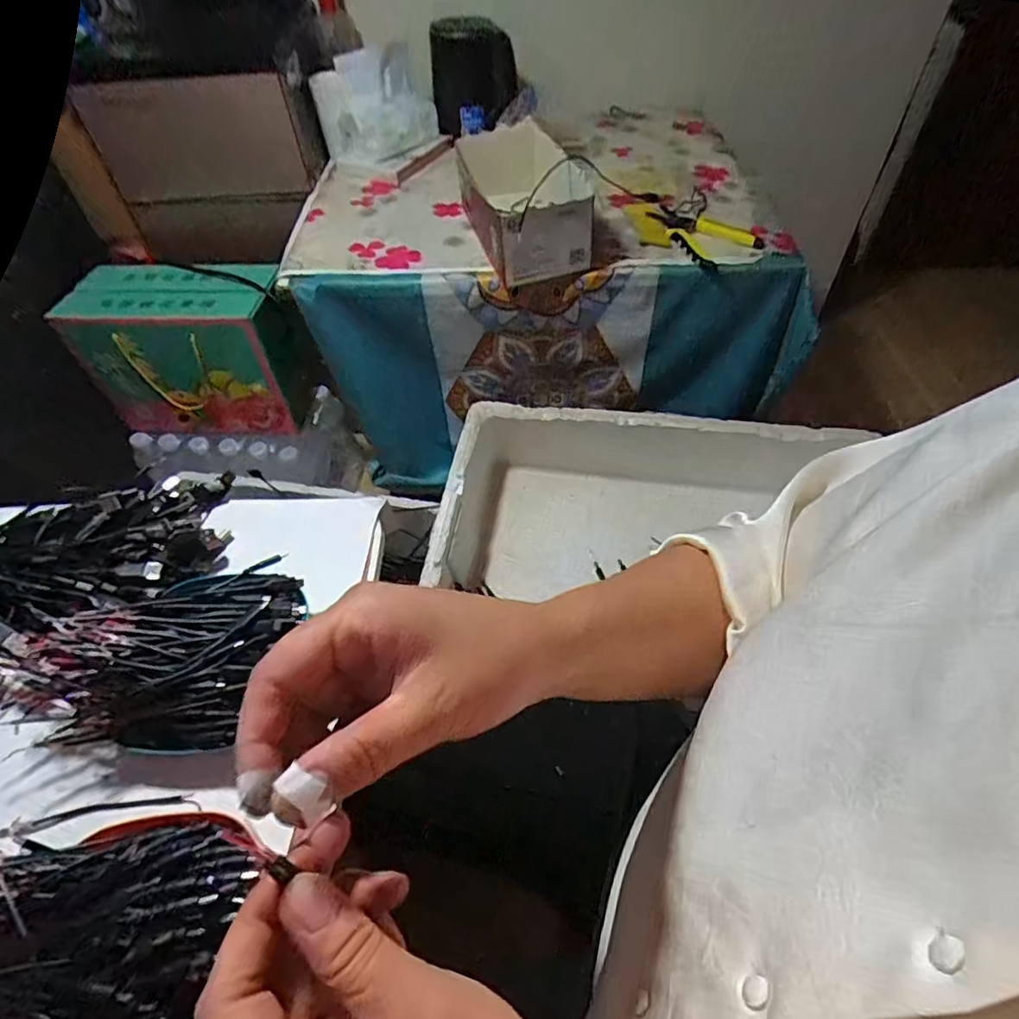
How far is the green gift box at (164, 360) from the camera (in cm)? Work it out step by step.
Endpoints: (65, 346), (314, 348)
Actual size ≈ 43.0 cm
Size in pixels = √((314 - 65)² + (348 - 346)²) = 249 px
Focal length ≈ 570 px
Distance from the camera = focal length · actual size / size in pixels = 570 · 43.0 / 249 = 98.4 cm
